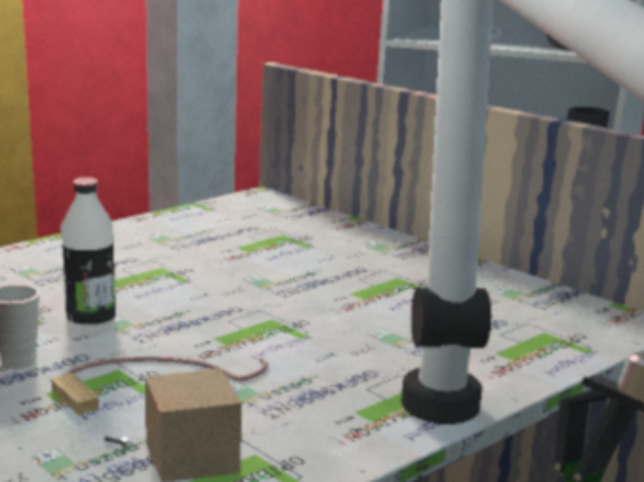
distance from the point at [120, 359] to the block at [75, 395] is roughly 13 centimeters
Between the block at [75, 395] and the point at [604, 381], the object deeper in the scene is the block at [75, 395].
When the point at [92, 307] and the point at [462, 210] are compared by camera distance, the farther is the point at [92, 307].
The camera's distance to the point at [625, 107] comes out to 266 centimeters.
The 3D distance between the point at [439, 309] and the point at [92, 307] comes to 47 centimeters.
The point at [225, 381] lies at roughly 106 centimeters from the camera.
